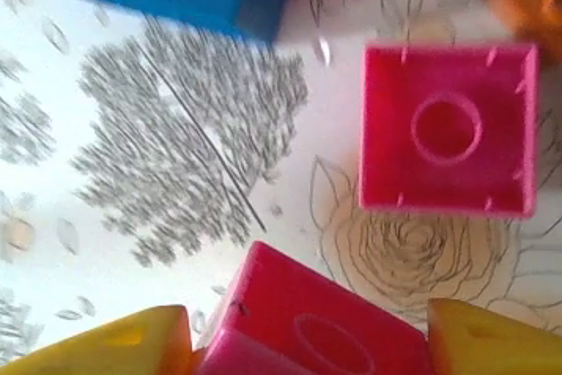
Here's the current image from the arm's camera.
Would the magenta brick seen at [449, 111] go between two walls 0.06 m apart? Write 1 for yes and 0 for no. 1
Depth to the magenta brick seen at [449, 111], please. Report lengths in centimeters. 11.7 cm
